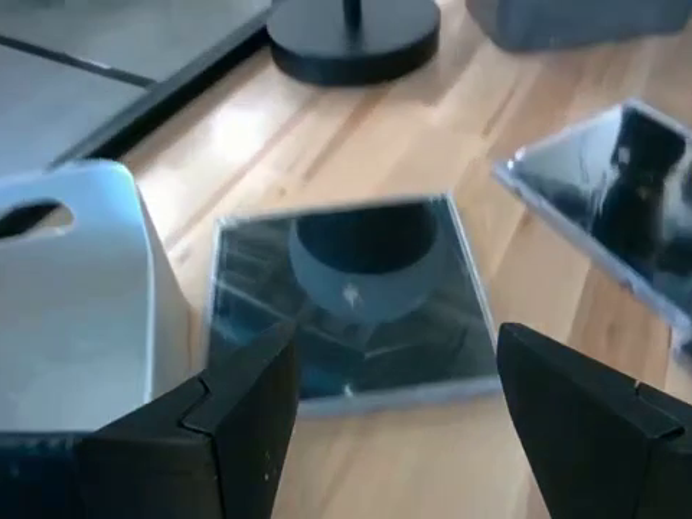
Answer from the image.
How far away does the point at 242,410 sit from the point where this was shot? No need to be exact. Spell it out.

Three inches.

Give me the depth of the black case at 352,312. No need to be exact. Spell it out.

Ten inches.

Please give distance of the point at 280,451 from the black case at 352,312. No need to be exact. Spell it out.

Seven inches.

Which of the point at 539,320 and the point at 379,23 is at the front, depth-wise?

The point at 539,320.

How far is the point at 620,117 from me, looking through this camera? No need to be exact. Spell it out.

Fourteen inches.

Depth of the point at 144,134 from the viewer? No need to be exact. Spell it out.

Fifteen inches.

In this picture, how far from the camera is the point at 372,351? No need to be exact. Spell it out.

Ten inches.

